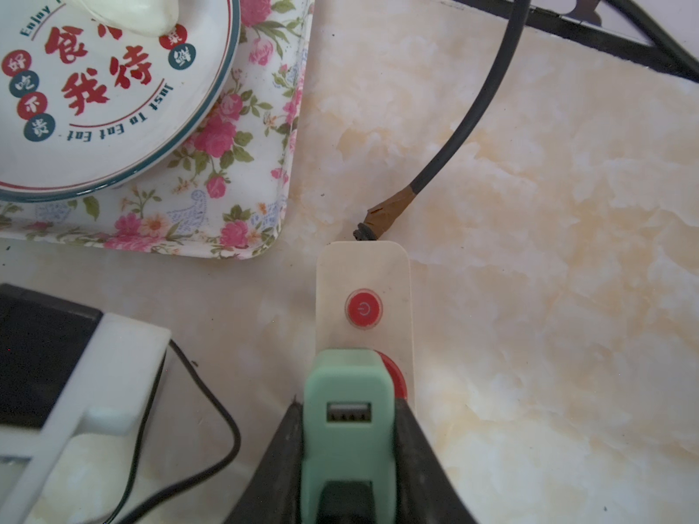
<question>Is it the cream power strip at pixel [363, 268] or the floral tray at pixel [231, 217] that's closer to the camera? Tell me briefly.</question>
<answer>It's the cream power strip.</answer>
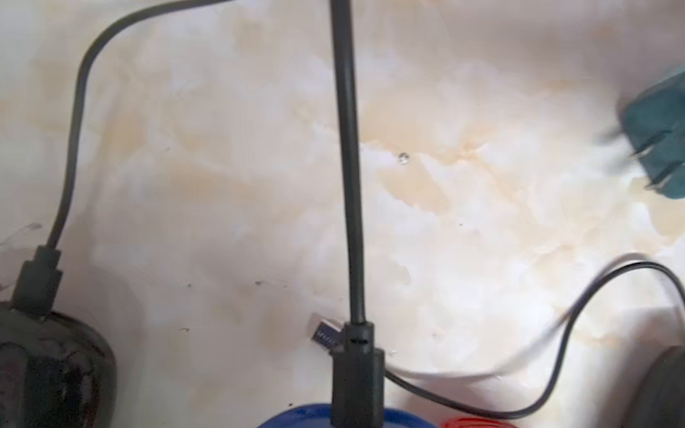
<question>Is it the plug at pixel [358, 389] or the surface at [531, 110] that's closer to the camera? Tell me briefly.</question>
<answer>It's the plug at pixel [358, 389].</answer>
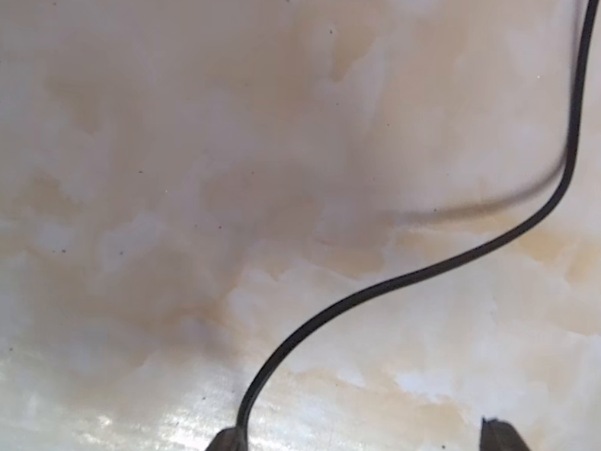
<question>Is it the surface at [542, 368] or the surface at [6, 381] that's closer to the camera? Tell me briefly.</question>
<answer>It's the surface at [6, 381].</answer>
